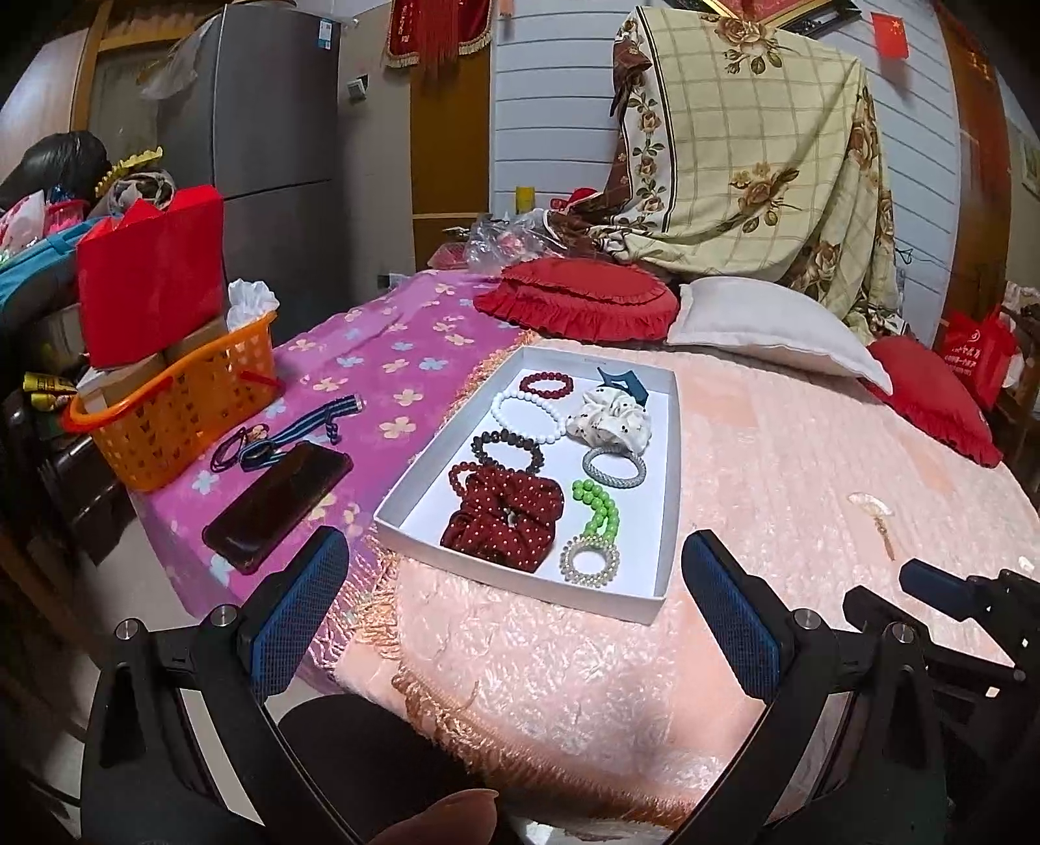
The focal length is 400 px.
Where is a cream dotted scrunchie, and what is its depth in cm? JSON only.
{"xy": [611, 420], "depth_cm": 35.9}
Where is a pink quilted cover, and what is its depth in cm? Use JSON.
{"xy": [780, 468], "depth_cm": 36.2}
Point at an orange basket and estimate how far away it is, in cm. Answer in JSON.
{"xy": [176, 416], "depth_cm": 32.6}
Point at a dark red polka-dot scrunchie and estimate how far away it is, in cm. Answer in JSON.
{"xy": [504, 517], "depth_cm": 28.8}
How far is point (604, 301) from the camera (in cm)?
60.8
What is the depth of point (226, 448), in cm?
38.3
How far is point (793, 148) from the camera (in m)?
0.700
